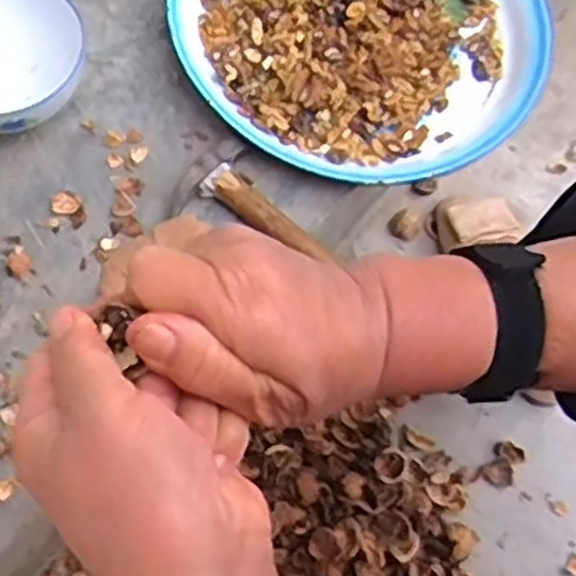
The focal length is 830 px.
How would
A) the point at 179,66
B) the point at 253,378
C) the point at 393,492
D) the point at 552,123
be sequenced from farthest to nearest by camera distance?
the point at 552,123 → the point at 393,492 → the point at 179,66 → the point at 253,378

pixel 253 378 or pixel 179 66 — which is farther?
pixel 179 66

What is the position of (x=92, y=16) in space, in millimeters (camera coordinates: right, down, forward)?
(-185, -256, 758)

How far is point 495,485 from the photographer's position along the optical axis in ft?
2.82

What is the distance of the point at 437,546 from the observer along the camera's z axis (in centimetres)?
82.0

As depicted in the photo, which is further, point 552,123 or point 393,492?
point 552,123

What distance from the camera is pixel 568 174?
3.307 ft

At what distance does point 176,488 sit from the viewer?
0.27 meters

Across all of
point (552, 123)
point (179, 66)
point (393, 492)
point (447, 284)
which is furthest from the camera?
point (552, 123)

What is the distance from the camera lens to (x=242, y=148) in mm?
698

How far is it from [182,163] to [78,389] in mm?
456

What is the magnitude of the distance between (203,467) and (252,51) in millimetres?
535

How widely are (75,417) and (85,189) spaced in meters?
0.44

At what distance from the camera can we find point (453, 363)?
355 mm

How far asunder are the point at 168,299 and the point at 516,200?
2.528ft

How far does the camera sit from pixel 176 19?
0.74m

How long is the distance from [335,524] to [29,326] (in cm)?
33.7

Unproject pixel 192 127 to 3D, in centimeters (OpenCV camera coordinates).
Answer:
(-8.5, -14.2, 72.4)

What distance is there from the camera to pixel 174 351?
0.30m

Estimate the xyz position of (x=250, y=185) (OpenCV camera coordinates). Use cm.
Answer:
(-3.2, -8.7, 69.3)

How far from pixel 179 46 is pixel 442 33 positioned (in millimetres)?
248

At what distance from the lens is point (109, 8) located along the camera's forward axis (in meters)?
0.77
